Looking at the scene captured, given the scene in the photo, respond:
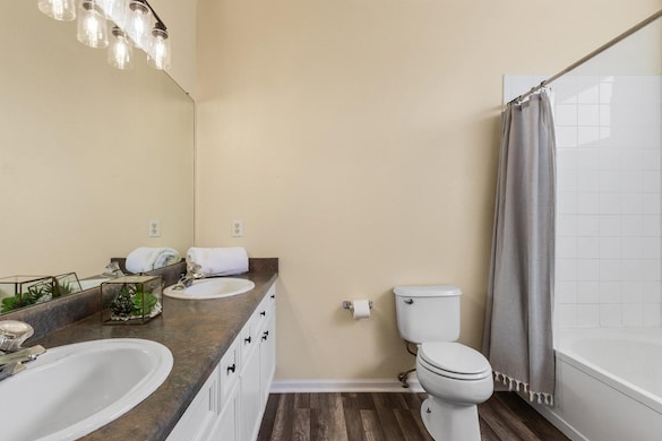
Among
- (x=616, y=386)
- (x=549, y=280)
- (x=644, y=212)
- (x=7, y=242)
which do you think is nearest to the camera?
(x=7, y=242)

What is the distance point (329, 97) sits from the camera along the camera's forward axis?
6.09 feet

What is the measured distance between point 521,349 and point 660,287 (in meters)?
1.09

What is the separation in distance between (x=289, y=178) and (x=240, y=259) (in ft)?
2.05

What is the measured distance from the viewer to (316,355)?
1827 mm

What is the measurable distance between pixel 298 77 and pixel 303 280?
54.6 inches

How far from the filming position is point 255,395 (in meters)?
1.23

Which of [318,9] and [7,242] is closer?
[7,242]

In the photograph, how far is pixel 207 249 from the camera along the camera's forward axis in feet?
5.24

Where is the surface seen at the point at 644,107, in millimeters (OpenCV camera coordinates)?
(2029, -730, 1870)

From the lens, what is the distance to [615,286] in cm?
187

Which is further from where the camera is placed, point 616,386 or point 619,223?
point 619,223

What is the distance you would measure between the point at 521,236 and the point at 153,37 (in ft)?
7.33

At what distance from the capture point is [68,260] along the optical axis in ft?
2.89

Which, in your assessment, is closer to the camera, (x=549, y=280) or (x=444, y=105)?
(x=549, y=280)

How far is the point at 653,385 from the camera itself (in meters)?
1.54

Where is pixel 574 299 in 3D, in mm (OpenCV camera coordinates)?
(1604, 523, 1857)

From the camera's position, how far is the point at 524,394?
1742 mm

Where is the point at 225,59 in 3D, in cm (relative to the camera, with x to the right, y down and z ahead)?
(-72, -110, 183)

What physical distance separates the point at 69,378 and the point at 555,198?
7.24 feet

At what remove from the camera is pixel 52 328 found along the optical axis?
79 centimetres

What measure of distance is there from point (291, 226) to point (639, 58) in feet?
8.22

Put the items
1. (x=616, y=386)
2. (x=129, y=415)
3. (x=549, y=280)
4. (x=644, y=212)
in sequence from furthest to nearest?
1. (x=644, y=212)
2. (x=549, y=280)
3. (x=616, y=386)
4. (x=129, y=415)
